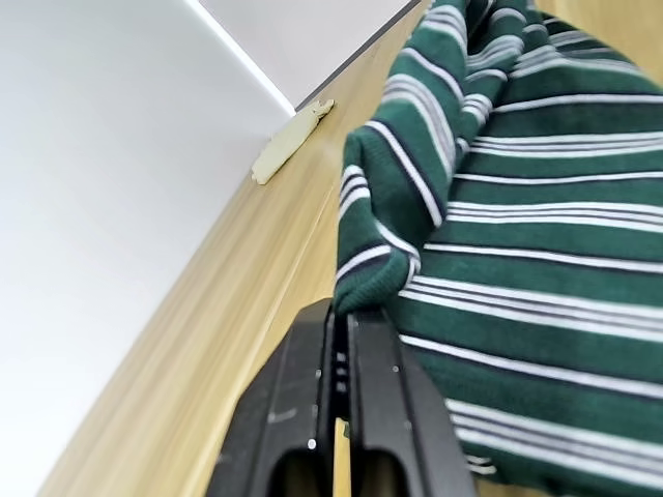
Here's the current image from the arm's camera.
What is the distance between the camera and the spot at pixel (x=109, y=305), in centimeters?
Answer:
53.3
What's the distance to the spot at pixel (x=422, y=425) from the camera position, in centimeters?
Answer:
5.6
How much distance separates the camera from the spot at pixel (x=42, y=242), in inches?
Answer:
18.9
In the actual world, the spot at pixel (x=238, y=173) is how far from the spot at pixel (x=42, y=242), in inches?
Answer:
16.1
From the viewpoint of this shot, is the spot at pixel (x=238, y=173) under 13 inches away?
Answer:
no
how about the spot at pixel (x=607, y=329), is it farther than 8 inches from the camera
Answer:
no
